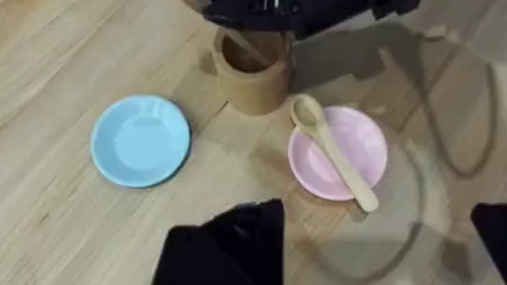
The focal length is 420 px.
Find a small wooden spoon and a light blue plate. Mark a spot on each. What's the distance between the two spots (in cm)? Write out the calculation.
Small wooden spoon: at (306, 109), depth ≈ 33.9 cm
Light blue plate: at (141, 137), depth ≈ 34.4 cm
Offset across the image ≈ 13.8 cm
Depth offset = 34.4 - 33.9 = 0.5 cm
Total distance = √(offset across the image² + depth offset²) = √(13.8² + 0.5²) = 13.8 cm
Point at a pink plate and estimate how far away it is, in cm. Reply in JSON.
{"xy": [355, 129], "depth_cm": 34.3}
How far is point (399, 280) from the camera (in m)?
0.319
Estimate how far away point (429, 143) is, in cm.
34.8
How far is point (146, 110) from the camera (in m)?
0.348
